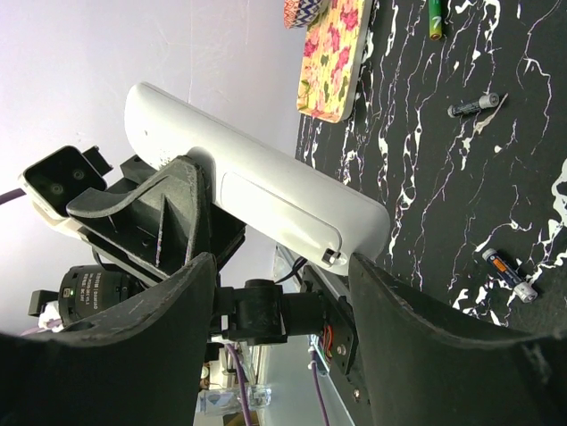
### Could you tell me how far apart the green battery at column 435, row 17 and the remote at column 258, row 200 really are?
27.6 cm

### How far does the camera sit from the green battery at column 435, row 17?
31.4 cm

### The spot at pixel column 238, row 49 is it farther from camera than the remote at column 258, row 200? True or false?
true

### Which of these two is further from the camera: the spot at pixel column 523, row 263, the spot at pixel column 417, row 216?
the spot at pixel column 417, row 216

### Checking: how far is the spot at pixel column 197, row 34 from my camera right now?
62.8 cm

### Does the spot at pixel column 263, row 205 appear deeper in the image than the spot at pixel column 74, row 195? True or false?
false

### Distance of the spot at pixel column 263, row 205 relative to the spot at pixel column 429, row 221?
22.2 cm

### I'd like the distance from the camera to the spot at pixel column 429, row 221.
32.4 cm

